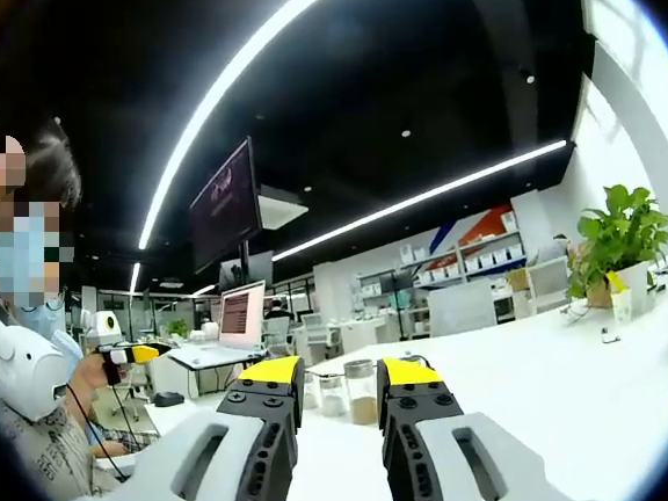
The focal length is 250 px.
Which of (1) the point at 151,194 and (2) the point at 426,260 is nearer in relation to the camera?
(1) the point at 151,194

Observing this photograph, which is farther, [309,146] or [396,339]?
[396,339]

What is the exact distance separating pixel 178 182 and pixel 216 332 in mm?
2068

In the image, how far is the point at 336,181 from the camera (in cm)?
355.5

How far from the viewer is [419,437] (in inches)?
2.02

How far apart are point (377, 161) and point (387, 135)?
1.763 ft

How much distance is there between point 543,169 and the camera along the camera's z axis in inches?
130.88

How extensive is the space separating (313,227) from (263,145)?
2.410m

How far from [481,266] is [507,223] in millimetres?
1060

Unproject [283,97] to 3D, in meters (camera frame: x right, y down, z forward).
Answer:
(-0.500, -1.477, 2.012)

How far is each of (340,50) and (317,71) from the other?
29.8 cm

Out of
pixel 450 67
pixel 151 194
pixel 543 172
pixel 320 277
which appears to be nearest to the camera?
pixel 450 67

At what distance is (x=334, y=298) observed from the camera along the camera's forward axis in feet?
18.570

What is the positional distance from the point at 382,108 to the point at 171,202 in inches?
129.18

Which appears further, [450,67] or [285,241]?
[285,241]

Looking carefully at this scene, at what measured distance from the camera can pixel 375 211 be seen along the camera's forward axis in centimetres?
449.7

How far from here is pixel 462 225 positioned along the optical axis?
4.916m

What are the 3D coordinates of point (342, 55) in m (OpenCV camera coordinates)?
(0.061, -1.684, 1.616)

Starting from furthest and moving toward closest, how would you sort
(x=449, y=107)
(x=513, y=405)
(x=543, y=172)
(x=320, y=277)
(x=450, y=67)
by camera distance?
(x=320, y=277)
(x=543, y=172)
(x=449, y=107)
(x=450, y=67)
(x=513, y=405)

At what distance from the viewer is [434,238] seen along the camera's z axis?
5.386 metres

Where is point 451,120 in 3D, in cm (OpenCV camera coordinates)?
(146.9, -164.3, 250.5)

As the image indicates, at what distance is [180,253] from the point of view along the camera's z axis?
4.589 m

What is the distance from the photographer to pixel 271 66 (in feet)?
5.373
